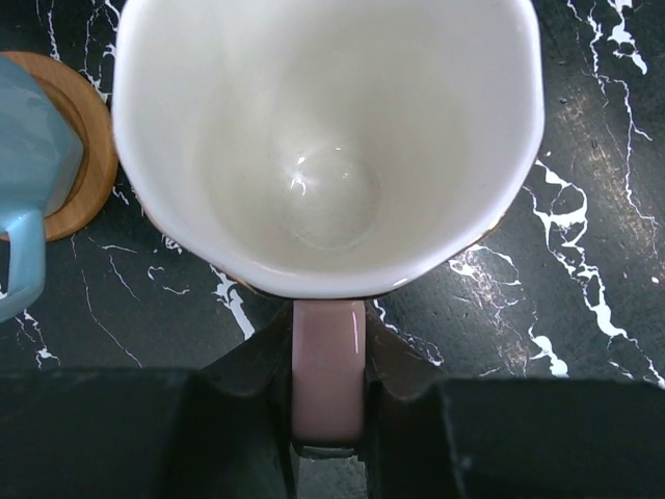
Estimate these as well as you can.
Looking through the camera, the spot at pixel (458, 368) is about 0.205 m away.
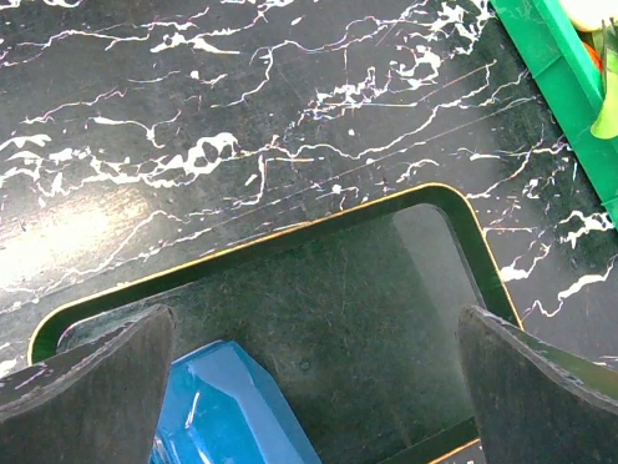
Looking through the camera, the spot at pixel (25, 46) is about 0.354 m away.
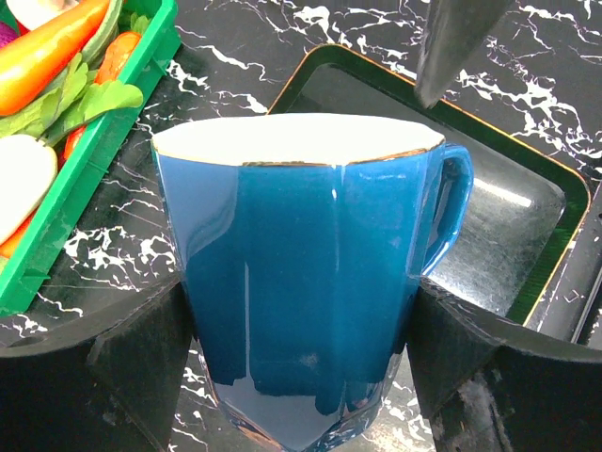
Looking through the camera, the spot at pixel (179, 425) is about 0.355 m away.
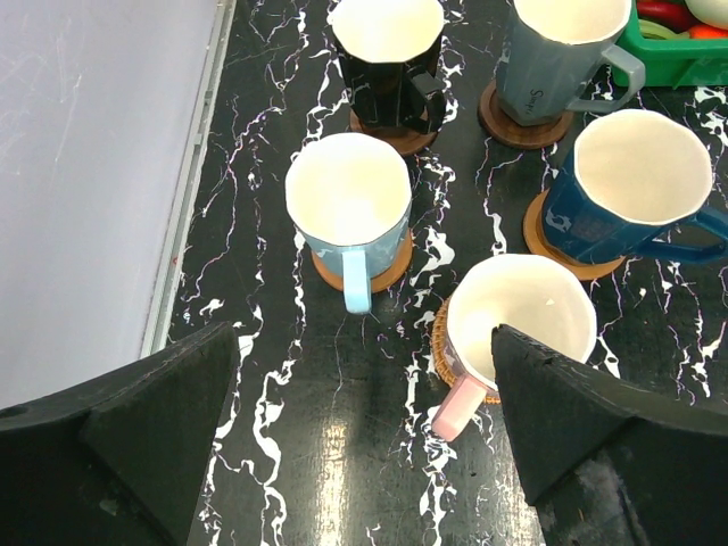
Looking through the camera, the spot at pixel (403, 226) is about 0.303 m away.
